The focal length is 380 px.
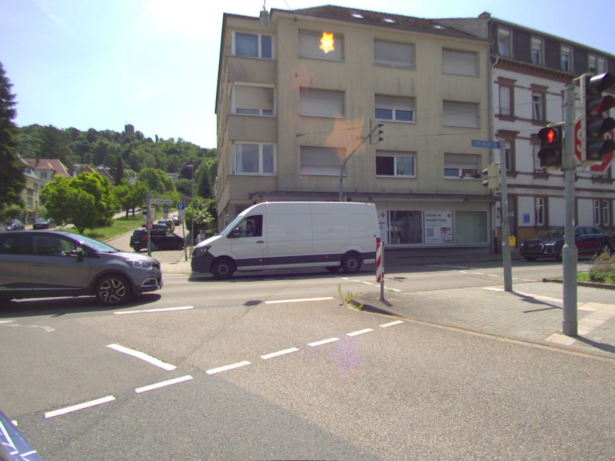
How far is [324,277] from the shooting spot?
40.1 ft

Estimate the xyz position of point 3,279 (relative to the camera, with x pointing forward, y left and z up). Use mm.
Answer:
(7246, 5806, -909)

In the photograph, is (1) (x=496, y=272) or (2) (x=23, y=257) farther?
(1) (x=496, y=272)

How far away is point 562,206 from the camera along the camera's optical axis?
25361 mm

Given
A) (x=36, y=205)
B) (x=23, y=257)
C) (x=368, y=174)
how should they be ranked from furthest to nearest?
(x=36, y=205)
(x=368, y=174)
(x=23, y=257)

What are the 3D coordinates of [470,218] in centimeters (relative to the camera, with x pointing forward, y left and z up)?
(2296, -972, 73)

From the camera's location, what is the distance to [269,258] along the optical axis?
1268 centimetres

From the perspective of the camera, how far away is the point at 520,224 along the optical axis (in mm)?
23691

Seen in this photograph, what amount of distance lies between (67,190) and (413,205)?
3120 cm

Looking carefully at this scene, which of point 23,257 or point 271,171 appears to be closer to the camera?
point 23,257

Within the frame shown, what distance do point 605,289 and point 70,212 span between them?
1488 inches

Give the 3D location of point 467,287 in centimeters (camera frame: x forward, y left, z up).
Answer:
(930, -385, -135)

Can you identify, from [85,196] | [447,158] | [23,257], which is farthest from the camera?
[85,196]

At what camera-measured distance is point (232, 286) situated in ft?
34.8

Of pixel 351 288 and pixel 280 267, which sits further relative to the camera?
pixel 280 267

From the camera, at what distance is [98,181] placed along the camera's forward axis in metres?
37.4

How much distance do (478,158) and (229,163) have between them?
1445 cm

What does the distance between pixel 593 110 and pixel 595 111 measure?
0.15 m

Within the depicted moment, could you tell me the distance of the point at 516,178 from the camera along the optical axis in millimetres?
23660

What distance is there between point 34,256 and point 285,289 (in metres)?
5.33

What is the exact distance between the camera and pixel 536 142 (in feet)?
80.4

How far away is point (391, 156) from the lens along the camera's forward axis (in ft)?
69.4

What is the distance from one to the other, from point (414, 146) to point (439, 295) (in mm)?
14732
